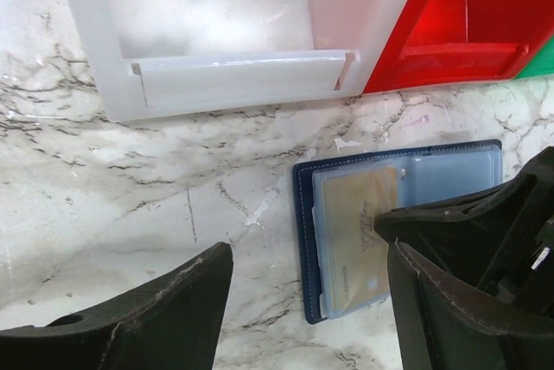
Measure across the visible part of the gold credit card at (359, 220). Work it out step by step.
Real span ≈ 8.9 cm
Edge pixels: (359, 173), (359, 305)
Apparent span = 305 - 173 = 132 px
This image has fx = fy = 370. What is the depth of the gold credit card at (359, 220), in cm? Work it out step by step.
Depth = focal length · real span / apparent span = 370 · 8.9 / 132 = 24.9 cm
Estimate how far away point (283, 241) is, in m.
0.224
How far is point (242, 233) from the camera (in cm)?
21.2
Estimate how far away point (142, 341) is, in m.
0.074
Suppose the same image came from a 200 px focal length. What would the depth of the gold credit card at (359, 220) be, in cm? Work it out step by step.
Depth = focal length · real span / apparent span = 200 · 8.9 / 132 = 13.5 cm
